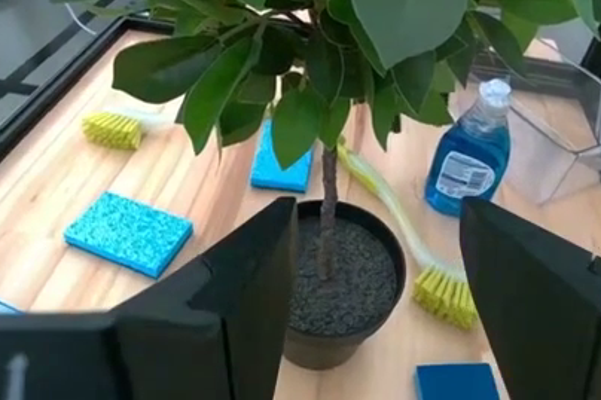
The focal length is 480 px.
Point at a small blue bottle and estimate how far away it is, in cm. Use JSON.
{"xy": [472, 156], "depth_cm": 48.4}
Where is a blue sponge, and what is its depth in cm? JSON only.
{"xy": [124, 231], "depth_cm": 46.3}
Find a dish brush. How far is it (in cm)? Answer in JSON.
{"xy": [442, 289], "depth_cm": 43.3}
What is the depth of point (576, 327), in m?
0.063
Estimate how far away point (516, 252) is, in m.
0.078
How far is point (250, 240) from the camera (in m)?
0.082
